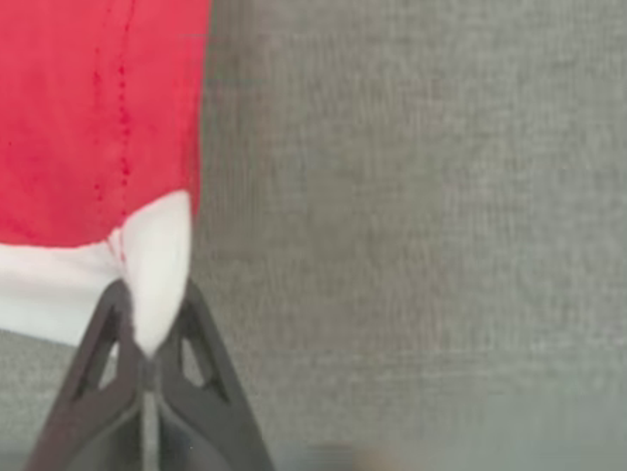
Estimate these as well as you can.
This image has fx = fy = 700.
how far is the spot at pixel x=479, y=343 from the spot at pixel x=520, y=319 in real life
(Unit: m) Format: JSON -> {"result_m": 0.011}
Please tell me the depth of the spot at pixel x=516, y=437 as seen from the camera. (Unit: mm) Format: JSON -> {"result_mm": 180}
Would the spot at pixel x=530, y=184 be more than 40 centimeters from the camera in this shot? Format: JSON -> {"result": false}
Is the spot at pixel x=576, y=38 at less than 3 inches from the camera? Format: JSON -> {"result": false}
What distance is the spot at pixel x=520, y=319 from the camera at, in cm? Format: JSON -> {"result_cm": 17.5}
